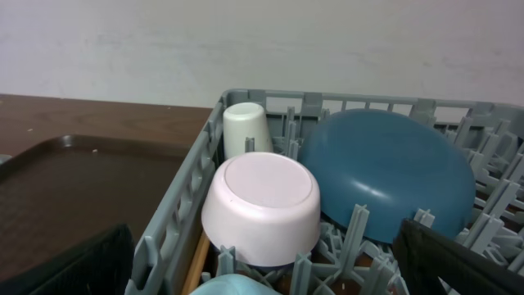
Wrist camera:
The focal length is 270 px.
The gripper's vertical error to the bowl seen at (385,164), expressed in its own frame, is 0.056 metres down.
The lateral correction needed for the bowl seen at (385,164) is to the right.
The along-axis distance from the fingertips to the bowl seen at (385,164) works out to 0.164 metres.
